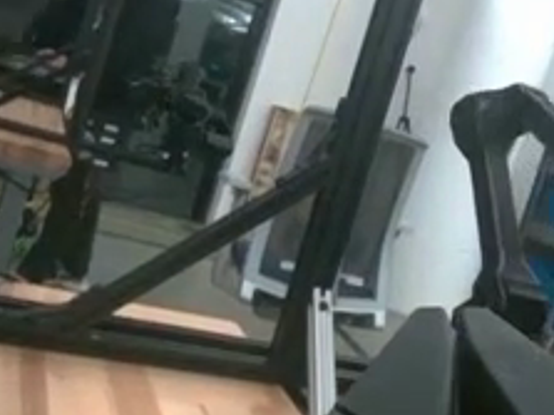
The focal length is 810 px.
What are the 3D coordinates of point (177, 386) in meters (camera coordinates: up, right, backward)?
(-0.163, -0.088, -0.756)

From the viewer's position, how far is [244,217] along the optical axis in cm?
76.1

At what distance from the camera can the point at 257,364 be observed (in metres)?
0.828

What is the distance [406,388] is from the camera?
7.8 centimetres

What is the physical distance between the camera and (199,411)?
71.0 centimetres

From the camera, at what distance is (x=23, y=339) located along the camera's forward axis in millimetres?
758

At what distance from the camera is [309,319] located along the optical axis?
0.803m

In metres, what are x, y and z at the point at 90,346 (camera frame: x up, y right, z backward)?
(-0.128, -0.168, -0.773)

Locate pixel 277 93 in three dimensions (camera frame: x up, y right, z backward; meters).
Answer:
(0.634, 0.014, -4.515)

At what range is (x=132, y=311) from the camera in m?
0.876

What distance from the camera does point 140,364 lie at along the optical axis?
2.586 feet

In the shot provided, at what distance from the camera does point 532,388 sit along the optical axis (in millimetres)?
77
